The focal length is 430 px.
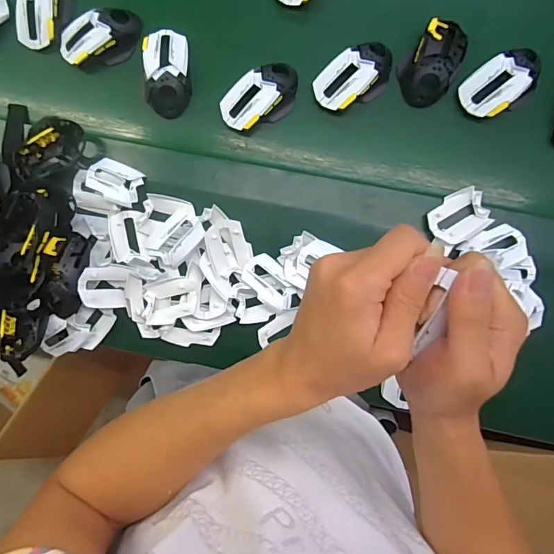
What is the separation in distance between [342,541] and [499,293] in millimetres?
189

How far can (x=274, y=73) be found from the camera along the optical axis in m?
0.57

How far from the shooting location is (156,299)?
23.46 inches

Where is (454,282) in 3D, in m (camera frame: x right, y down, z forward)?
(0.099, 0.002, 0.253)

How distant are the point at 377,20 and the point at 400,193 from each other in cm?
25.0

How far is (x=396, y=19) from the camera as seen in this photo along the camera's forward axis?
0.60m

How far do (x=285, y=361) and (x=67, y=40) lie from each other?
0.58 meters

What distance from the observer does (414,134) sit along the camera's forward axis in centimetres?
61.1

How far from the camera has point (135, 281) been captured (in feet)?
1.93

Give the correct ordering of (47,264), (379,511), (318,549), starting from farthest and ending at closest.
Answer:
(47,264) > (379,511) > (318,549)

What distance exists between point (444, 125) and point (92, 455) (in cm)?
58.7

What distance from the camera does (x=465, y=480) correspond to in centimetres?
30.4

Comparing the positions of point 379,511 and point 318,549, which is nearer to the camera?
point 318,549

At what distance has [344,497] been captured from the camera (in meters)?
0.34

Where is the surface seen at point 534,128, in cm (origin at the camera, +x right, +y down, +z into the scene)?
(34.6, -20.3, 60.5)

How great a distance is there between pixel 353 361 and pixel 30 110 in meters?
0.61

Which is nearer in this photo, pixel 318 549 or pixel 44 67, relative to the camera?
pixel 318 549

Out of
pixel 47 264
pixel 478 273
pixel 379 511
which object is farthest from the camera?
pixel 47 264

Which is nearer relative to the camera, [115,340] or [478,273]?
[478,273]

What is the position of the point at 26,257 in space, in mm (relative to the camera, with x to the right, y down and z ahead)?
(-337, -27, 543)

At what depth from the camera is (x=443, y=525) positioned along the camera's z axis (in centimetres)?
33.2

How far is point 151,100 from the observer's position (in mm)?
575

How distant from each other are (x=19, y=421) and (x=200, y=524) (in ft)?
1.92
